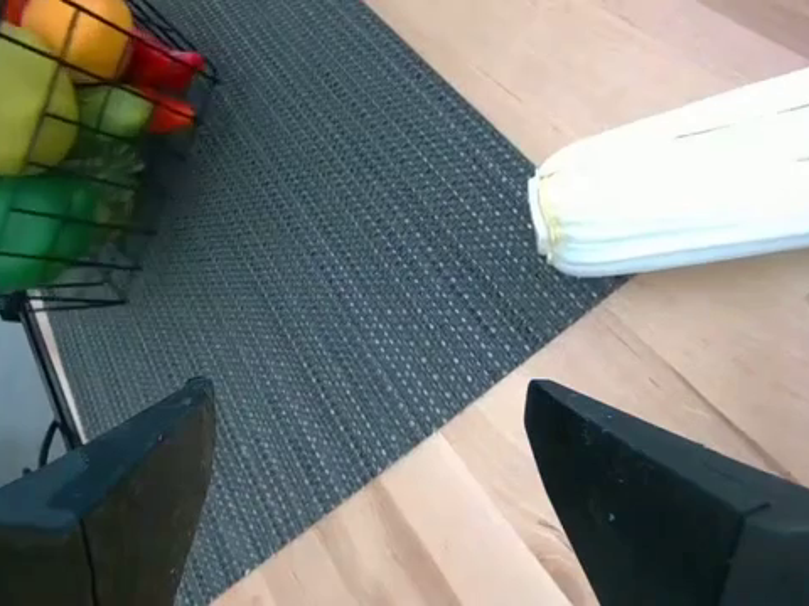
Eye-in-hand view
Pointing the TCP at the leek means moving it in the image up.
The along-axis distance from the fingertips to the leek works out to 8.7 centimetres.
Centering the tool tip on the leek calls for a sideways translation of 11.4 centimetres to the right.
